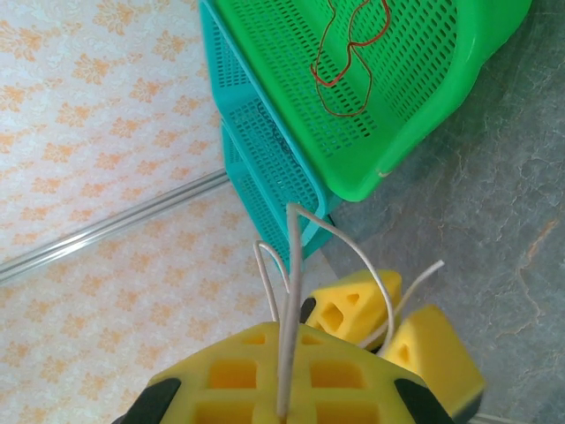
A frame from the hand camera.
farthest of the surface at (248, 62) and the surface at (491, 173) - the surface at (248, 62)
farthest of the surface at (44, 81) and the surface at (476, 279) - the surface at (44, 81)
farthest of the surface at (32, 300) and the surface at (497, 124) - the surface at (32, 300)
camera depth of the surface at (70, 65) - 50 centimeters
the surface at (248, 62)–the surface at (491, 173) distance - 30 centimeters
